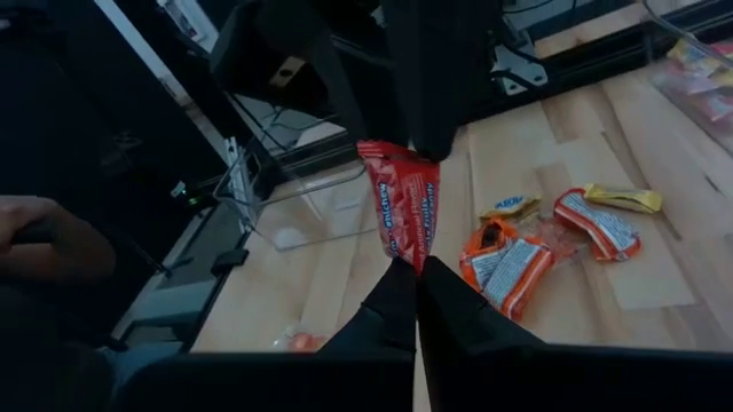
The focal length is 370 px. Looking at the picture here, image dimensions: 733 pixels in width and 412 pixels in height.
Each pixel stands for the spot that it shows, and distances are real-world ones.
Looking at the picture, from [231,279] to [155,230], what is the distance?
2.42m

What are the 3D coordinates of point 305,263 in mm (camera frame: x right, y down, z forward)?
(-77, 67, 450)

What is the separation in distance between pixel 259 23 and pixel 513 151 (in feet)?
1.16

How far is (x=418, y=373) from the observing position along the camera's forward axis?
11.19 inches

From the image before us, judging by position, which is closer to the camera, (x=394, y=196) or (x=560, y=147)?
(x=394, y=196)

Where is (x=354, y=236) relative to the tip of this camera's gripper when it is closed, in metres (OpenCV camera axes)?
(-0.028, 0.015, 0.335)

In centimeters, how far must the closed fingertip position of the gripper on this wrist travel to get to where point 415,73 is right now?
5.6

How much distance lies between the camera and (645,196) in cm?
29.3

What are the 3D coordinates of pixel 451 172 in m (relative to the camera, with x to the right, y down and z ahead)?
(0.100, -0.043, 0.450)

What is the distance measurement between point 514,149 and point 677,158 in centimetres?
14.9

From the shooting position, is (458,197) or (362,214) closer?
(458,197)

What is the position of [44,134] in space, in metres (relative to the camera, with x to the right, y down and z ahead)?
(-1.651, -0.375, 1.869)

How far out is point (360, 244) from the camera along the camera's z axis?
0.43 m

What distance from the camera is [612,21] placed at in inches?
20.94

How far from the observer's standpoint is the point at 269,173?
0.59 m

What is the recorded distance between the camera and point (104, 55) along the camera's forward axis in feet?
7.95

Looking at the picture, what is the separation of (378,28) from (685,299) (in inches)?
10.13

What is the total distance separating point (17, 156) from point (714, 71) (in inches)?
96.07

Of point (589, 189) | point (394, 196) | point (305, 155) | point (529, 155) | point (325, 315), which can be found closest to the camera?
point (394, 196)

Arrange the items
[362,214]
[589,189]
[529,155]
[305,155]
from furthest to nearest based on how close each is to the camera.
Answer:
[305,155], [362,214], [529,155], [589,189]

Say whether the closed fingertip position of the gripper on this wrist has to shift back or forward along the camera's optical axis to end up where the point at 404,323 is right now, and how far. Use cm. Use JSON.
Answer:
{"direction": "back", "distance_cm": 4.2}

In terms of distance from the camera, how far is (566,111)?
43.5cm

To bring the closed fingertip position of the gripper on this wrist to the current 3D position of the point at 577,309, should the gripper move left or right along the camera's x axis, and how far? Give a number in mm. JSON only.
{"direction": "right", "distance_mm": 139}

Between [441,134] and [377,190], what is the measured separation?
0.078ft

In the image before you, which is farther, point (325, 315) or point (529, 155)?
point (529, 155)

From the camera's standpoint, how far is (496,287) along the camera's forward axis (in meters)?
0.28

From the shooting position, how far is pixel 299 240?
48.6 centimetres
